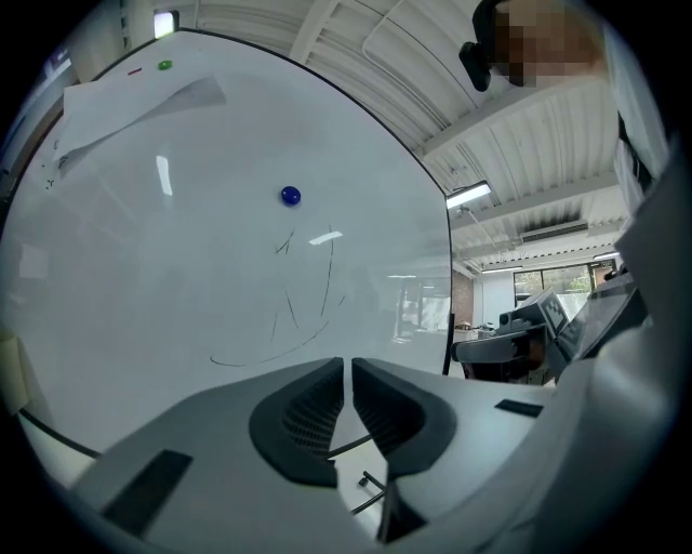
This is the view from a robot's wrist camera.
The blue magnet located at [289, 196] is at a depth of 0.223 meters.
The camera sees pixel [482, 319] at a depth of 4.787 meters.
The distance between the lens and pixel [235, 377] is 0.165 meters.
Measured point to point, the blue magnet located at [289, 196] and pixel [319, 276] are 0.131 meters apart.
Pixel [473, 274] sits 5.217 meters from the camera.
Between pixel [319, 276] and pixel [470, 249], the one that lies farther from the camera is pixel [470, 249].
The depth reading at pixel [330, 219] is 0.274 meters.
